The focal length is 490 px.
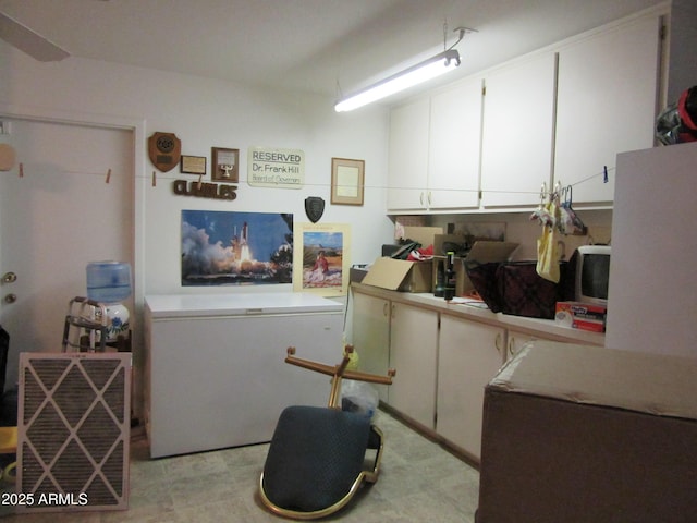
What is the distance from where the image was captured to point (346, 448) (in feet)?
7.91

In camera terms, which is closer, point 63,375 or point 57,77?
point 63,375

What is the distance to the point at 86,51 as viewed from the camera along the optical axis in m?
3.00

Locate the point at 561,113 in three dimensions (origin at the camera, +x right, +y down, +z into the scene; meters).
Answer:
(1.12, -0.78, 2.60)

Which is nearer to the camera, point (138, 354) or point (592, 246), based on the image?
point (592, 246)

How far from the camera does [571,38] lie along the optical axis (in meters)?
2.53

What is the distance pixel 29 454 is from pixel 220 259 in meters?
1.68

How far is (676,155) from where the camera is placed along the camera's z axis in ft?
5.40

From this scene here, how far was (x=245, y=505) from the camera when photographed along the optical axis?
238cm

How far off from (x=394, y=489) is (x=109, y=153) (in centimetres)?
274

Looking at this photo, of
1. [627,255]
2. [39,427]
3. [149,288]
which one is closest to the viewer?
[627,255]

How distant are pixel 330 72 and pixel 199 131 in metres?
1.01

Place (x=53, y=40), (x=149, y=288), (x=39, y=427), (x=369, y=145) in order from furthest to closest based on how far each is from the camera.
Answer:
1. (x=369, y=145)
2. (x=149, y=288)
3. (x=53, y=40)
4. (x=39, y=427)

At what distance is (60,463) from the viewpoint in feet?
7.49

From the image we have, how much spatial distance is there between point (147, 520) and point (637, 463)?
7.56ft

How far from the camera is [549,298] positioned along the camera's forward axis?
95.7 inches

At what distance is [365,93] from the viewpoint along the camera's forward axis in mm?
2908

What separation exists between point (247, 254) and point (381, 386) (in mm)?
1409

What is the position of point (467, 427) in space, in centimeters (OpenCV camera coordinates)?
(68, 95, 283)

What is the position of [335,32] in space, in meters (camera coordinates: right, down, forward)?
(-0.07, -1.20, 2.58)

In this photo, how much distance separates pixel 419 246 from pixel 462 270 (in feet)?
1.93

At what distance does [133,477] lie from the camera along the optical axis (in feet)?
8.59

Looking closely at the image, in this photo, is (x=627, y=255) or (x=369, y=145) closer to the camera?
(x=627, y=255)
